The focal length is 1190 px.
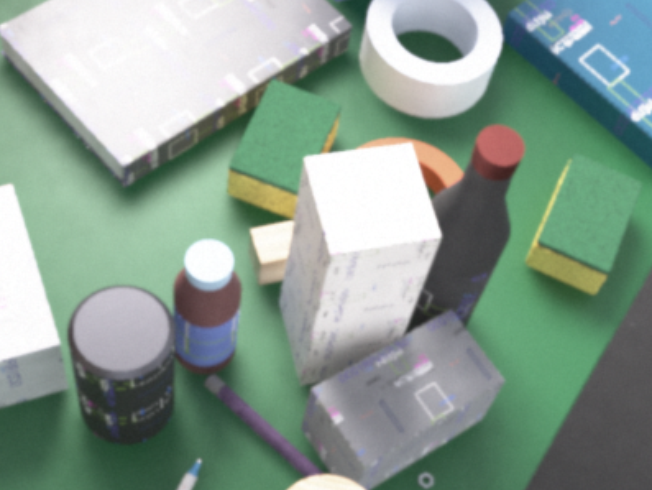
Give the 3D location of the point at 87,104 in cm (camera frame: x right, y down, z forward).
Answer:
(-18.4, -10.9, 94.7)

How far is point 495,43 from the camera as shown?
1005 millimetres

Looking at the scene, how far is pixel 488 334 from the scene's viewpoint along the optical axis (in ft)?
3.018

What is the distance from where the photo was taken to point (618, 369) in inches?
77.67

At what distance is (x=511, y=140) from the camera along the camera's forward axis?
0.727m

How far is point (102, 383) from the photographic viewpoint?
0.751 m

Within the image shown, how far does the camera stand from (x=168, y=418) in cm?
84.5

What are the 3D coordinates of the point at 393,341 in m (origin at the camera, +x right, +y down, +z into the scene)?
(0.048, 0.069, 0.849)

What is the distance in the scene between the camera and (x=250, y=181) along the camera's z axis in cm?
92.7

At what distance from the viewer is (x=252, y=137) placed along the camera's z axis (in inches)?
36.89

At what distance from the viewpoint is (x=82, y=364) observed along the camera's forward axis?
29.27 inches
